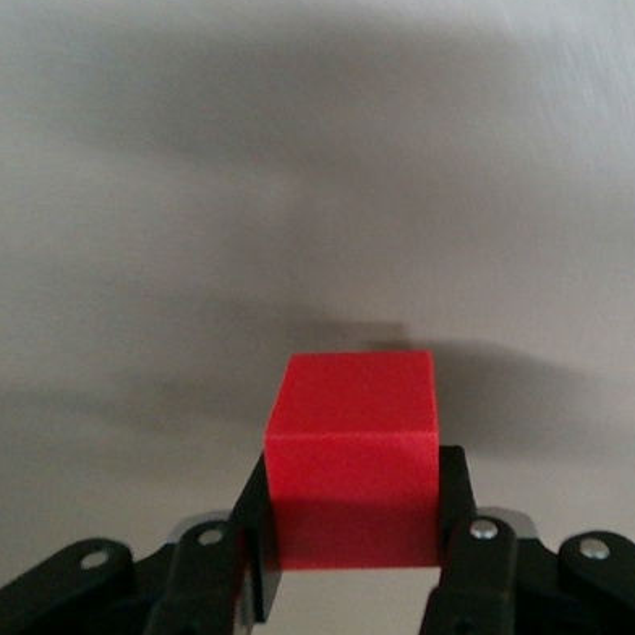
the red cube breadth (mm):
34
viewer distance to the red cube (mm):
123
